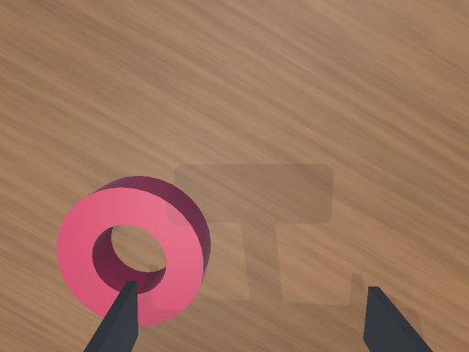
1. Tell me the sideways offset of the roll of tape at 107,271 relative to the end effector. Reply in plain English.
Centering the tool tip on the roll of tape calls for a sideways translation of 6.3 centimeters left.
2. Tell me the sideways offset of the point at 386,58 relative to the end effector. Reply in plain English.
Centering the tool tip on the point at 386,58 calls for a sideways translation of 5.2 centimeters right.
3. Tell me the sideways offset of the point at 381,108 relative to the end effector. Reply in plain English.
Centering the tool tip on the point at 381,108 calls for a sideways translation of 5.2 centimeters right.
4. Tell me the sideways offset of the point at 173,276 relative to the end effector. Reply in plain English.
Centering the tool tip on the point at 173,276 calls for a sideways translation of 3.2 centimeters left.
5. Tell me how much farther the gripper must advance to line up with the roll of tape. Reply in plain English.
The fingertips would draw level with the roll of tape after a forward move of 2.0 centimeters.
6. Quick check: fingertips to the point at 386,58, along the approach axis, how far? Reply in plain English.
Moving straight along its axis, the tool tip reaches the level of the point at 386,58 after 1.5 centimeters.
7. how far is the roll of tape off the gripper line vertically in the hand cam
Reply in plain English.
According to the wrist camera, the roll of tape sits relative to the claw's center line at 0.6 centimeters up.
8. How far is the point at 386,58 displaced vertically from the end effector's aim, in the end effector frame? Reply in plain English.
The up/down move of the end effector in its own frame that lines it up with the point at 386,58 is 9.7 centimeters up.
